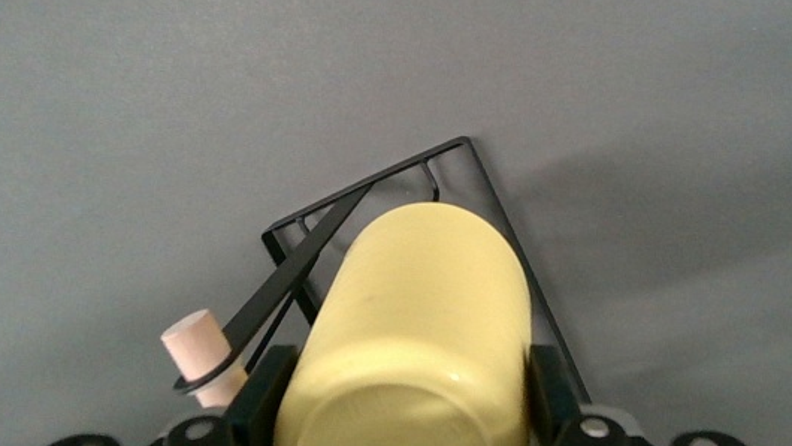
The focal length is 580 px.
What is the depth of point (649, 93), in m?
0.294
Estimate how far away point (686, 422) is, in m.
0.340
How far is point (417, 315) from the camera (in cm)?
13.7
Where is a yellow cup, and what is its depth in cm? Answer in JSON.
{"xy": [402, 419], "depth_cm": 12.3}
